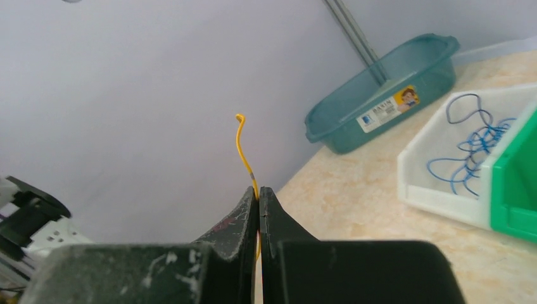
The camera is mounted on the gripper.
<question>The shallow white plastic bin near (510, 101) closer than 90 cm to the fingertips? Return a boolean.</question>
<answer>true</answer>
